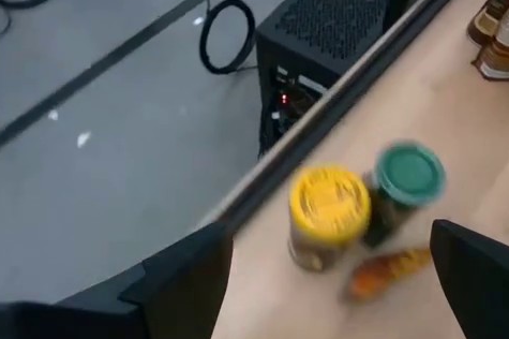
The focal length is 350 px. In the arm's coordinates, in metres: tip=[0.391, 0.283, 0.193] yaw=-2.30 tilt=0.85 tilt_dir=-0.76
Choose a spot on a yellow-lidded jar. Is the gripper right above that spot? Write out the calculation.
Yellow-lidded jar: pixel (329, 193)
Where the gripper would land: (304, 318)
Error right in the picture ≈ 0.010 m
Error up in the picture ≈ 0.057 m
Picture right, in the arm's axes = (cos(yaw), sin(yaw)) = (cos(-2.30), sin(-2.30)) = (-0.666, -0.746)
Picture up, in the arm's axes = (-sin(yaw), cos(yaw)) = (0.746, -0.666)
Move = error right × picture right + error up × picture up = 0.010 × (-0.666, -0.746) + 0.057 × (0.746, -0.666) = (0.036, -0.045) m
Goal = tip + move = (0.391, 0.283) + (0.036, -0.045) = (0.427, 0.238) m
Length of the move = √(0.036² + (-0.045)²) = 0.058 m
Lined up (within 0.02 m)? 0.058 ≥ 0.02, so no
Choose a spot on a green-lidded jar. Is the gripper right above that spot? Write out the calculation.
Green-lidded jar: pixel (405, 181)
Where the gripper would land: (304, 318)
Error right in the picture ≈ 0.059 m
Error up in the picture ≈ 0.068 m
Picture right, in the arm's axes = (cos(yaw), sin(yaw)) = (cos(-2.30), sin(-2.30)) = (-0.666, -0.746)
Picture up, in the arm's axes = (-sin(yaw), cos(yaw)) = (0.746, -0.666)
Move = error right × picture right + error up × picture up = 0.059 × (-0.666, -0.746) + 0.068 × (0.746, -0.666) = (0.011, -0.089) m
Goal = tip + move = (0.391, 0.283) + (0.011, -0.089) = (0.402, 0.194) m
Length of the move = √(0.011² + (-0.089)²) = 0.090 m
Lined up (within 0.02 m)? 0.090 ≥ 0.02, so no
